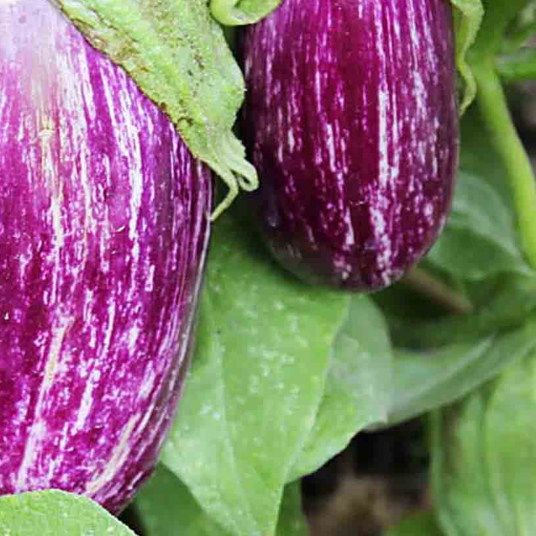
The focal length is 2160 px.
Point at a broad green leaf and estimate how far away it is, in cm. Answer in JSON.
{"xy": [351, 386], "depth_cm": 49.3}
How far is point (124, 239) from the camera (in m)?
0.396
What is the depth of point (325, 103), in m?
0.421
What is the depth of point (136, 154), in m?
0.394
